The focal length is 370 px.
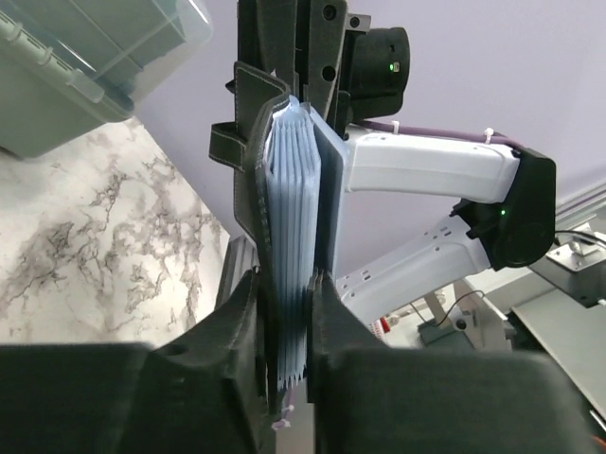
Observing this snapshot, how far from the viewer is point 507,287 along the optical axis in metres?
2.847

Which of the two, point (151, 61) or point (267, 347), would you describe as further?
point (151, 61)

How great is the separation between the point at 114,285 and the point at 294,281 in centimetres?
31.7

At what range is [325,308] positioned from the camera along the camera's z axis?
0.101m

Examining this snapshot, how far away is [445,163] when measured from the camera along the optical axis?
34.9 cm

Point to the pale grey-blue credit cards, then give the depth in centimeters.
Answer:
(292, 218), 10.2 centimeters

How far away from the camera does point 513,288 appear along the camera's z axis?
286.2cm

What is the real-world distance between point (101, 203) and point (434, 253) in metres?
0.375

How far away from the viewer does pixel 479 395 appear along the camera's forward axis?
31 mm

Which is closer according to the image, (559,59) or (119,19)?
(119,19)

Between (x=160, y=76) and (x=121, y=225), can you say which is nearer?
(x=160, y=76)

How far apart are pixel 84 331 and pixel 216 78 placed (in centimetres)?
45.4

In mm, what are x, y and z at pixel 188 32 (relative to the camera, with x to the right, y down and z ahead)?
(-92, -156, 287)

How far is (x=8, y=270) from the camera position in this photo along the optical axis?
0.272m

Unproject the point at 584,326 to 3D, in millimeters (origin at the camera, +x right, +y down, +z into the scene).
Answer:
(1934, 661, 2547)

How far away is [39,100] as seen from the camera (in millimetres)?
283

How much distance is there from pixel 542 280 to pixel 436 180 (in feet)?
9.993

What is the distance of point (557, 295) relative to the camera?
2.830 metres
